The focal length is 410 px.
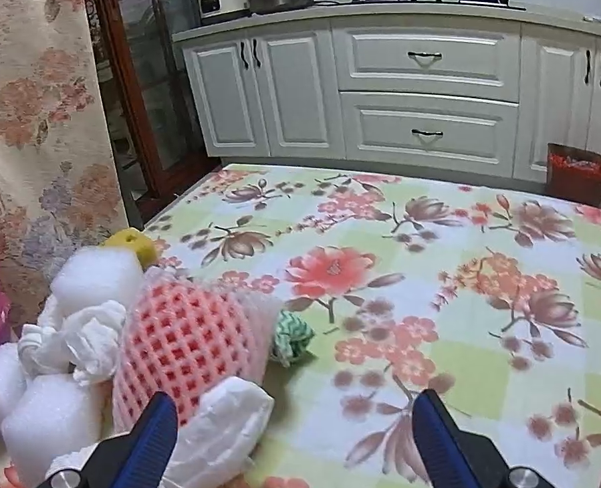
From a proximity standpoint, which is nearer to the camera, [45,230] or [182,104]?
[45,230]

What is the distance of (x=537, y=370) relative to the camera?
232 mm

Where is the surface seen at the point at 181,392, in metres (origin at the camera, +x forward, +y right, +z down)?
(0.189, -0.059, 0.072)

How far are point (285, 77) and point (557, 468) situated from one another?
1759 mm

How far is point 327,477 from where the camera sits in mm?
198

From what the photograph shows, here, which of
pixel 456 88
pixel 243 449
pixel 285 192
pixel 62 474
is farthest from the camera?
pixel 456 88

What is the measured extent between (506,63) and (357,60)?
1.899 ft

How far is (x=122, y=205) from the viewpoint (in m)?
0.741

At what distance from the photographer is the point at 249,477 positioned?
203mm

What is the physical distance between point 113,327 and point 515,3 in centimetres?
188.6

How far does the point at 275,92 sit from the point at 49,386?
1.723m

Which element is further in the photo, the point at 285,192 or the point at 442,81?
the point at 442,81

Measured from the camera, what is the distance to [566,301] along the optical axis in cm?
27.8

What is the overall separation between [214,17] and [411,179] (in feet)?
5.697

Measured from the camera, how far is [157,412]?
9.9 centimetres

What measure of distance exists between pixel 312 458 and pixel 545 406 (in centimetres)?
14.8

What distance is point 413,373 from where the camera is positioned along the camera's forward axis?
0.249 m

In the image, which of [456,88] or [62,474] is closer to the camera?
[62,474]

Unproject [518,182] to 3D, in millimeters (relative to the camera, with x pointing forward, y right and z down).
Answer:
(1514, 888, -275)

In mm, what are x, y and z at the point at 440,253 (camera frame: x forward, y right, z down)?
(352, 124, 6)

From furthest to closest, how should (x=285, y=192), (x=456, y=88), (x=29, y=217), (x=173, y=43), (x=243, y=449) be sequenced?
(x=173, y=43) → (x=456, y=88) → (x=29, y=217) → (x=285, y=192) → (x=243, y=449)

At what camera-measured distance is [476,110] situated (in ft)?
4.713

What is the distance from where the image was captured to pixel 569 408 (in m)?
0.203
